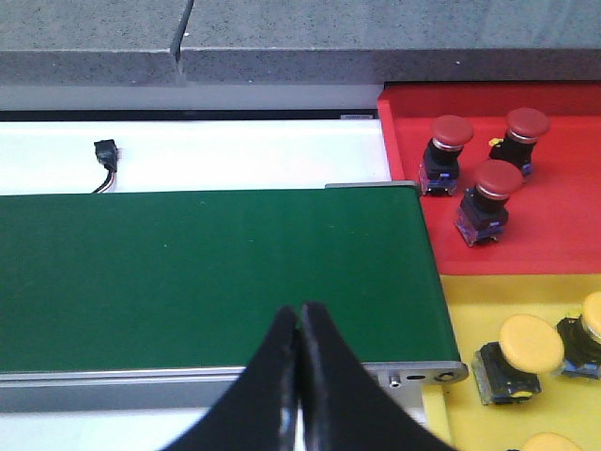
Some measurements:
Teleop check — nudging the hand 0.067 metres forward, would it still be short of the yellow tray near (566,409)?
yes
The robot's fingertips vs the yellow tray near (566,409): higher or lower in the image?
higher
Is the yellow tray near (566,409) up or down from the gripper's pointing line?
down
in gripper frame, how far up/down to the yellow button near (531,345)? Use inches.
down 4.1 inches
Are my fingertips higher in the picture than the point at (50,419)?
yes
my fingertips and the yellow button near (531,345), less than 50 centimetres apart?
yes
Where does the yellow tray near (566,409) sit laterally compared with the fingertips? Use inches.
right 7.4 inches
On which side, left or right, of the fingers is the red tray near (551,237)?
right
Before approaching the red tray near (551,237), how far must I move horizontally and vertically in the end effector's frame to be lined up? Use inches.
right 9.0 inches and down 3.9 inches
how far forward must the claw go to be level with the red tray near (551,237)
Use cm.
roughly 29.7 centimetres
